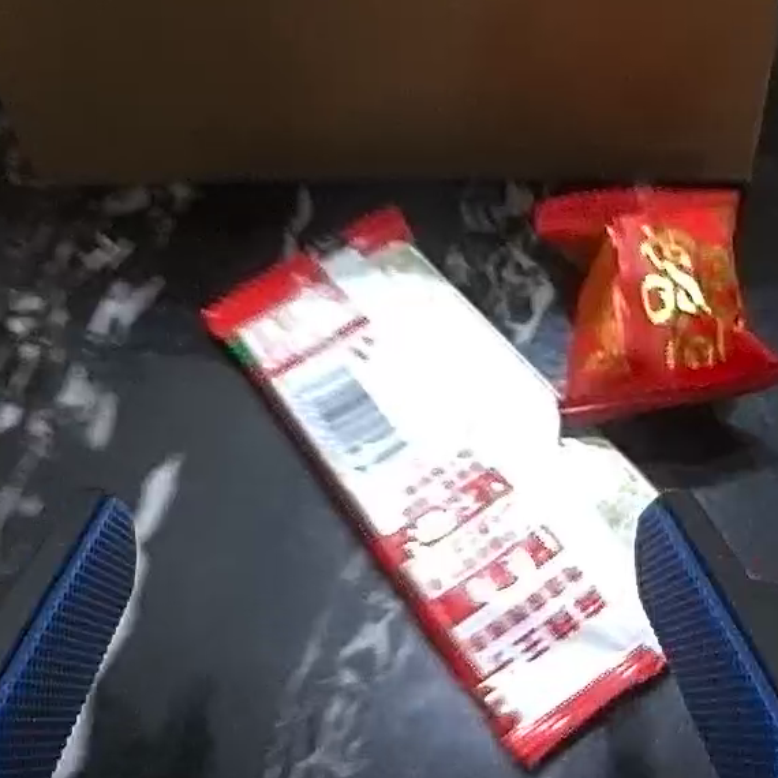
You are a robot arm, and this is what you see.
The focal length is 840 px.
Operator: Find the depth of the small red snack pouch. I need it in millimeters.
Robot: 174
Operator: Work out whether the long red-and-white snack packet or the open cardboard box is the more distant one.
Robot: open cardboard box
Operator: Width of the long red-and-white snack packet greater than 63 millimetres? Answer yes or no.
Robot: no
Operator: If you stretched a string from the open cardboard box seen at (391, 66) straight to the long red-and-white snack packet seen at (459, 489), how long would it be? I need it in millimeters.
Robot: 110
